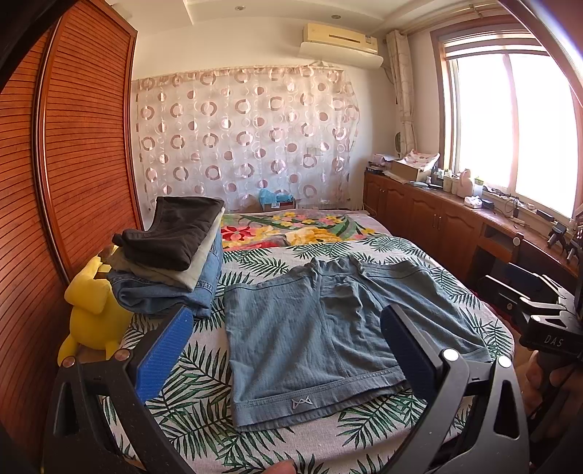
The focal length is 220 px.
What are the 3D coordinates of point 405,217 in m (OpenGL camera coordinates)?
(0.988, 0.232, -1.689)

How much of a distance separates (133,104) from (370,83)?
93.48 inches

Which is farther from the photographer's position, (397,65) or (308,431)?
(397,65)

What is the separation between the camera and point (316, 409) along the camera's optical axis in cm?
20.0

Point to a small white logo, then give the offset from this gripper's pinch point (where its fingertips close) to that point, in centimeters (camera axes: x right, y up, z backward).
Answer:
(302,401), offset (1.8, -13.8, -7.6)

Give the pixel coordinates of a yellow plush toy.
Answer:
[91, 313]

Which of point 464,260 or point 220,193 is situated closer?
point 464,260

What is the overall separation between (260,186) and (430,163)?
157.0 centimetres

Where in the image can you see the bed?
(204, 405)

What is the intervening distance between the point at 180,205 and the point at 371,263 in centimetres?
42.9

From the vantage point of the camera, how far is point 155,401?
19.0 cm

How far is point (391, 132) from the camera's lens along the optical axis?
2.031 m

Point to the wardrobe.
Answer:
(73, 164)

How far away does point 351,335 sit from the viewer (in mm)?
299

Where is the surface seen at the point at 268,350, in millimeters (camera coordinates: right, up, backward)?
(-24, -140, -277)

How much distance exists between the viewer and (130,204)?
3.283 feet

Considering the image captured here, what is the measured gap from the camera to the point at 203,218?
373 millimetres

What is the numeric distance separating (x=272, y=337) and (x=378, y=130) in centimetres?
237.9

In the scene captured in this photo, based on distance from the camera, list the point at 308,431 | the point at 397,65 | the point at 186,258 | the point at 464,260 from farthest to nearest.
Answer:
the point at 397,65 > the point at 464,260 > the point at 186,258 > the point at 308,431

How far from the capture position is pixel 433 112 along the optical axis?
1477 mm

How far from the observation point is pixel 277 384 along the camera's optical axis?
0.226m
